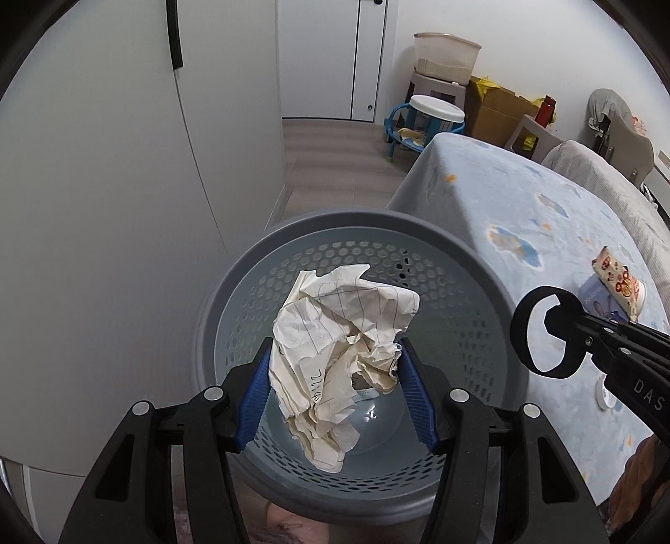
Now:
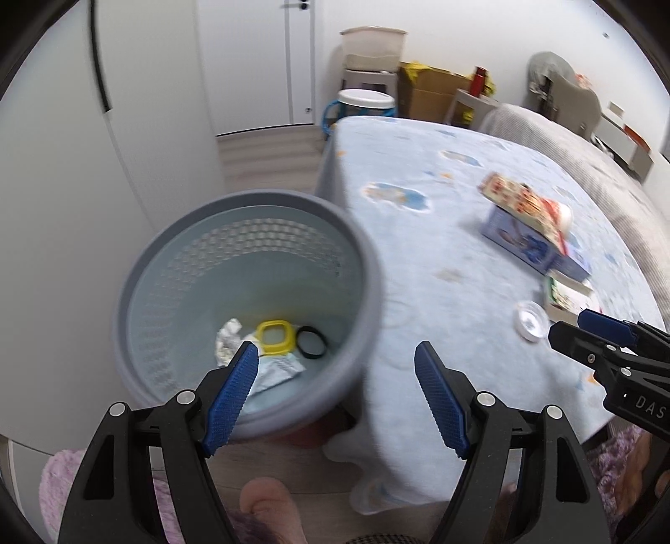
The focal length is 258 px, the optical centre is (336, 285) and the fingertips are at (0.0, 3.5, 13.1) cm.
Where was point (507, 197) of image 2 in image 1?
[611, 275]
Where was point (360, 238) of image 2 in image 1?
[506, 297]
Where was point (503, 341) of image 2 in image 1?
[587, 409]
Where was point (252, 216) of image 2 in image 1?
[371, 239]
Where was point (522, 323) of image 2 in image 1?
[600, 394]
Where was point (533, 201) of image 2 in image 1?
[628, 282]
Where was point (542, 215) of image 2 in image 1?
[631, 297]
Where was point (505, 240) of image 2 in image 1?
[596, 311]
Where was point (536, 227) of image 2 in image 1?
[625, 307]
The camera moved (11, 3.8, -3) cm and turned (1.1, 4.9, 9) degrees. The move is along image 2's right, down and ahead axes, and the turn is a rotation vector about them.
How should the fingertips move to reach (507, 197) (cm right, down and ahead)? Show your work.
Match in image 1: (611, 275)
Lens distortion: too large to triangulate
Depth ≈ 22.0 cm
Right of the camera ≈ 18.4 cm
Down from the camera ≈ -9.5 cm
Offset = (right, down, depth) − fingertips = (18.4, -9.5, 22.0) − (0.0, 3.5, 13.1) = (18.4, -13.0, 8.9) cm
Between the fingers? no
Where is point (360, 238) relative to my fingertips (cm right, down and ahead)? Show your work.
Match in image 1: (506, 297)
Lens distortion: too large to triangulate
Depth ≈ 22.6 cm
Right of the camera = (x − centre x) × depth ÷ focal length = (360 − 336) × 22.6 ÷ 258 = 2.1 cm
Down from the camera = (y − centre y) × depth ÷ focal length = (238 − 285) × 22.6 ÷ 258 = -4.1 cm
Offset = (right, down, depth) − fingertips = (2.1, -4.1, 22.6) − (0.0, 3.5, 13.1) = (2.1, -7.6, 9.5) cm
Between the fingers? no
